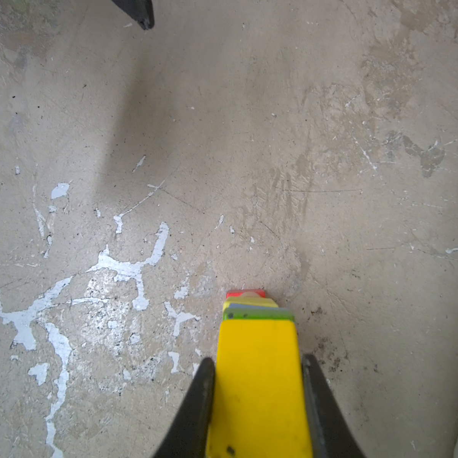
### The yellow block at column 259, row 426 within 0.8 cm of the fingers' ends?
No

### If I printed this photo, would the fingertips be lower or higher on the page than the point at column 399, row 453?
Higher

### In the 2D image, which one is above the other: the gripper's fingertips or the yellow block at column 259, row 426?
The gripper's fingertips

